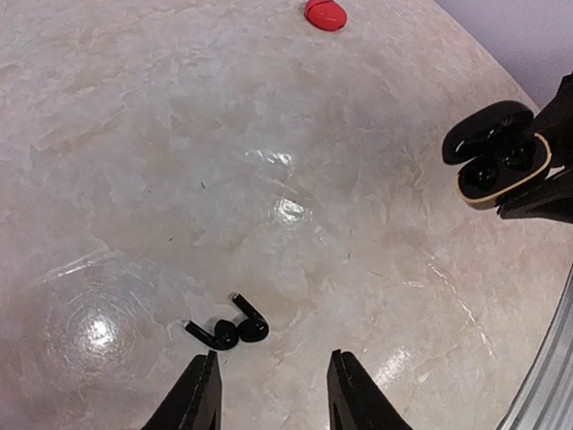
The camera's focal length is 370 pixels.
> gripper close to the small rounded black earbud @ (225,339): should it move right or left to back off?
right
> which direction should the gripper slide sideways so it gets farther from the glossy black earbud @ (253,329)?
right
